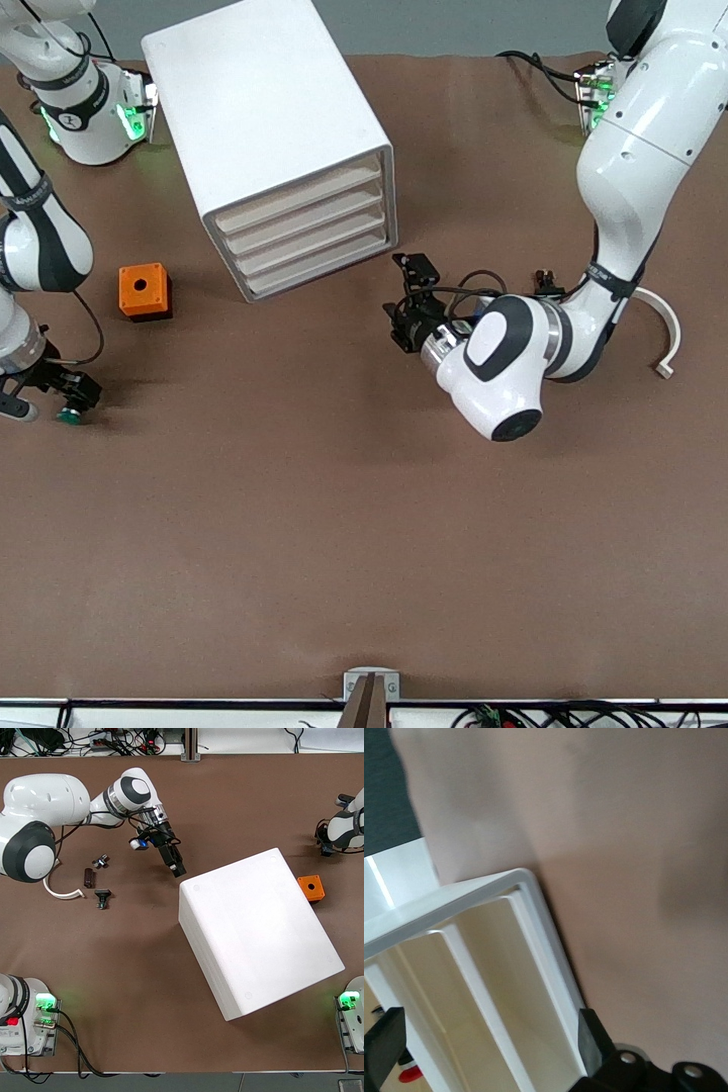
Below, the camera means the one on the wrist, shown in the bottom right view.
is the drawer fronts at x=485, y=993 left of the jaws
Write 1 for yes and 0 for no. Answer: 1
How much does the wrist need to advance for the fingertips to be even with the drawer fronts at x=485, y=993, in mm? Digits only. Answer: 89
